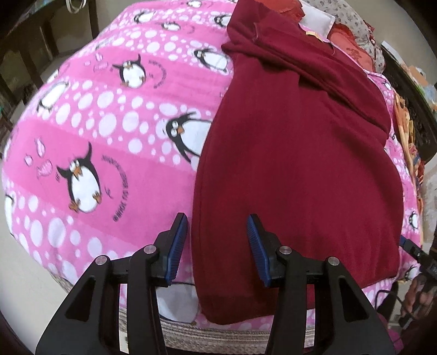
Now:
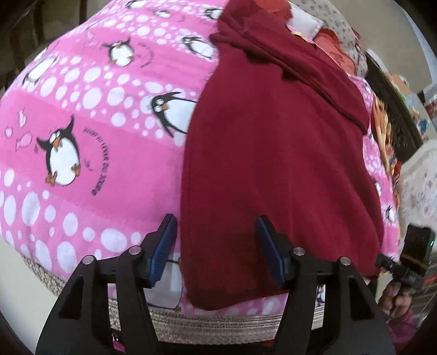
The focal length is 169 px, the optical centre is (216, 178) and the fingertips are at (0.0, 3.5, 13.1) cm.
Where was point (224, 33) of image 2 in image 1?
[236, 42]
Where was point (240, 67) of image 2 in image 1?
[256, 78]
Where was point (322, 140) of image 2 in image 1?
[341, 147]
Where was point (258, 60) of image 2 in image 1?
[275, 68]
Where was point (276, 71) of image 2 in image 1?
[293, 78]
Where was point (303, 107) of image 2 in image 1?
[321, 115]
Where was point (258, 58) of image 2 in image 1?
[275, 66]
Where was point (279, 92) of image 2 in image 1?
[296, 100]
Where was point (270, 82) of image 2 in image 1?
[287, 91]
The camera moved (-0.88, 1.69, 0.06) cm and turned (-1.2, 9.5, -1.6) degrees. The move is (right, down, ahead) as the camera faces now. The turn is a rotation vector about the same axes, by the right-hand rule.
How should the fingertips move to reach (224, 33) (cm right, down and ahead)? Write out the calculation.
Same point in image 1: (236, 42)
Lens distortion: too large to triangulate
Depth by eye ≈ 18.7 cm
Right of the camera ≈ 1.2 cm
Down from the camera ≈ -22.2 cm
From the fingertips = (right, down, depth) − fingertips = (1.2, -22.2, 18.7) − (0.0, 3.5, 13.1) = (1.2, -25.7, 5.6) cm
Between the fingers? no
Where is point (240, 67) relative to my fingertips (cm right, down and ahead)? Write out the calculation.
Same point in image 1: (256, 78)
Lens distortion: too large to triangulate
Depth by eye ≈ 18.2 cm
Right of the camera ≈ 3.1 cm
Down from the camera ≈ -14.4 cm
From the fingertips = (right, down, depth) − fingertips = (3.1, -14.4, 18.2) − (0.0, 3.5, 13.1) = (3.1, -17.9, 5.1) cm
Between the fingers? no
